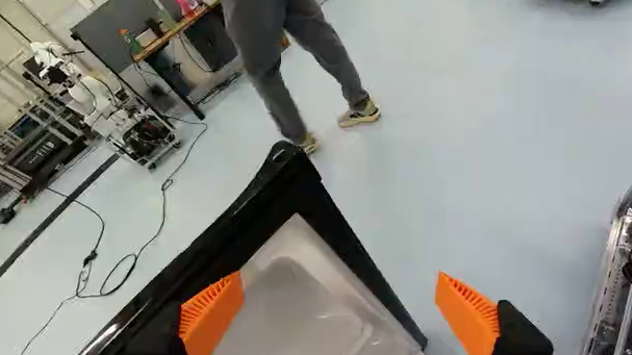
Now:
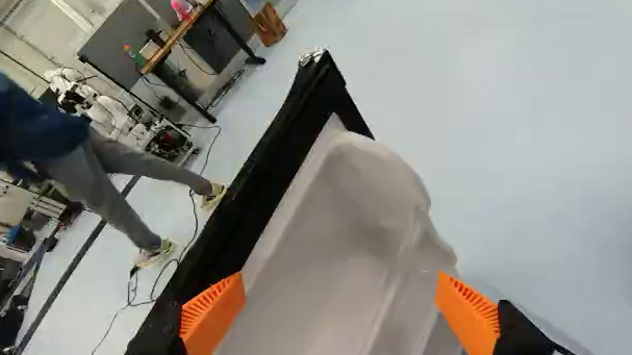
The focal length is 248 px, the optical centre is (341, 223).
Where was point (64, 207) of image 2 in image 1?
[28, 180]
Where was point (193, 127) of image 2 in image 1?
[178, 121]
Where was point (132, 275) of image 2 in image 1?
[86, 264]
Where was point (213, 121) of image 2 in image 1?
[202, 117]
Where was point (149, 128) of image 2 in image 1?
[132, 115]
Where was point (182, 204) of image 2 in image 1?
[152, 198]
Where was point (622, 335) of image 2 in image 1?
out of view
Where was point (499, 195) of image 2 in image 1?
[453, 240]
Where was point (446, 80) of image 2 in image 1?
[424, 123]
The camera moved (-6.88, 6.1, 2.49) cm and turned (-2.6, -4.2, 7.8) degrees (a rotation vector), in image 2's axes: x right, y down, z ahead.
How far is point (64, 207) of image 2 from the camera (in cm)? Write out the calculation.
In image 1: (28, 180)
Lens distortion: too large to triangulate
Estimated depth ≈ 376.2 cm
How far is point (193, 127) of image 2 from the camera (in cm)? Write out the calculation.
In image 1: (178, 121)
Lens distortion: small
With the camera's turn undone = (178, 121) rotated by (2.6, 4.2, -7.8) degrees = (188, 134)
Parallax in y = 134 - 127 = 7 px, too small to triangulate
Estimated depth ≈ 292.2 cm
